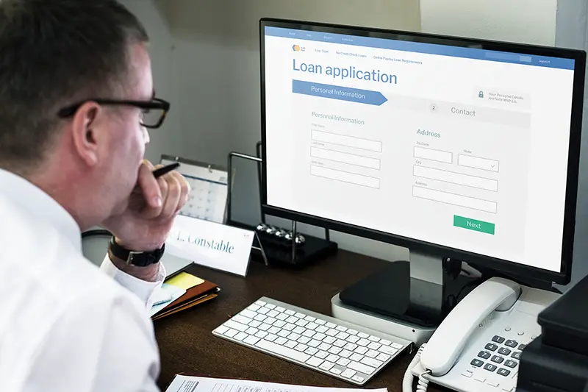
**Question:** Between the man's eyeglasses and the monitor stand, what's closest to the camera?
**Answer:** the man's eyeglasses

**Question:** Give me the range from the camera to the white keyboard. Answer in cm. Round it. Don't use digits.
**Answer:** two hundred four centimetres

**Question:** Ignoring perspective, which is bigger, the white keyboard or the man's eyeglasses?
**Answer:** the white keyboard

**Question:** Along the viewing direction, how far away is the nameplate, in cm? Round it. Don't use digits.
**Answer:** two hundred thirty centimetres

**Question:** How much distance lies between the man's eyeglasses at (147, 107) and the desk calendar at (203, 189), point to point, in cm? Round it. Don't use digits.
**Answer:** sixty-five centimetres

